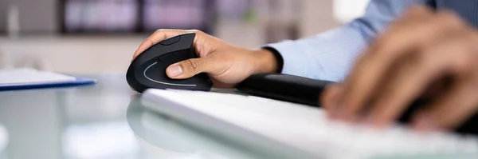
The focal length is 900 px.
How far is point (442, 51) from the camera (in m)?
0.71
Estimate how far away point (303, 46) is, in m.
1.32
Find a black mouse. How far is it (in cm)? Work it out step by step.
Position in the image: (161, 61)
Opposite edges: (126, 74), (197, 57)
Size in pixels = √((197 − 126)² + (74 − 57)²) = 73 px
Real size ≈ 9.5 cm
Distance = focal length × real size ÷ size in pixels = 900 × 9.5 ÷ 73 = 117.1 cm
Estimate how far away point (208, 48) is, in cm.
122.6
